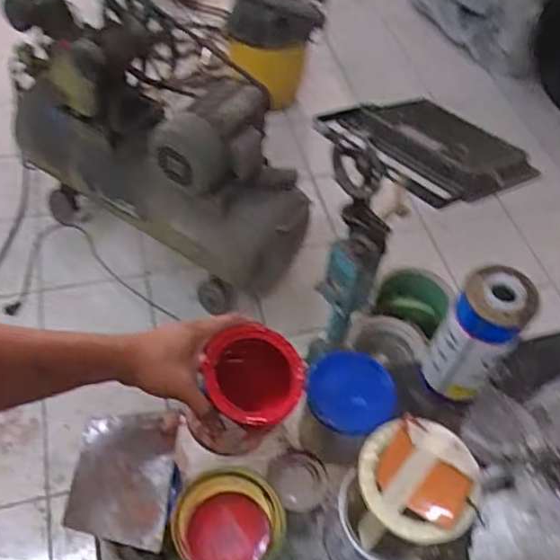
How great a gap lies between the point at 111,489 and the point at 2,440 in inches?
40.68

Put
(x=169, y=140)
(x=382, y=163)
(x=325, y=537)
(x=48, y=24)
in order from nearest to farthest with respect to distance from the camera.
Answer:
1. (x=325, y=537)
2. (x=382, y=163)
3. (x=169, y=140)
4. (x=48, y=24)

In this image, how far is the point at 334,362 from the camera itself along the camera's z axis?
704 millimetres

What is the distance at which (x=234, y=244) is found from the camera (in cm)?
157.2

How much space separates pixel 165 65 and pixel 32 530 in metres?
1.706

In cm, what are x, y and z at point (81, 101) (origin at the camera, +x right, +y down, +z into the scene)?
(-50.4, -45.3, 153.5)

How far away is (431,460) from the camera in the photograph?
1.595ft

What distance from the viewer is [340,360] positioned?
0.706 meters

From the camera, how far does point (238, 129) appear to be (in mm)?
1396

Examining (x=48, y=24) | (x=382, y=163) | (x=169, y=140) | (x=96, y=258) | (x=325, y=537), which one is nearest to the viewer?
(x=325, y=537)

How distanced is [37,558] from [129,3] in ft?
4.280

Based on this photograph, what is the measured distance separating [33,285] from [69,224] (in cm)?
26.9

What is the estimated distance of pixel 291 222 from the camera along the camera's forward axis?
144.6 centimetres

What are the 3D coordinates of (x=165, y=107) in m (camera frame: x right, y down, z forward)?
(-0.296, -0.446, 1.569)

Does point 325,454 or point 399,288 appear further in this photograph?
point 399,288

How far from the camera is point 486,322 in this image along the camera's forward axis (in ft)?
2.210

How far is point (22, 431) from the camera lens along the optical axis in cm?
152.3

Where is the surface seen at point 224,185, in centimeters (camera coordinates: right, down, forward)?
(-13.2, -22.3, 143.0)

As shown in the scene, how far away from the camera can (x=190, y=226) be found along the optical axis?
157.4 cm

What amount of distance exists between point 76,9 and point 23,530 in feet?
4.282

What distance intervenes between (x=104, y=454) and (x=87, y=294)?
1249mm

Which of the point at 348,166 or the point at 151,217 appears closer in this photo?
the point at 348,166

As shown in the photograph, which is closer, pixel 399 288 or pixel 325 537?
pixel 325 537
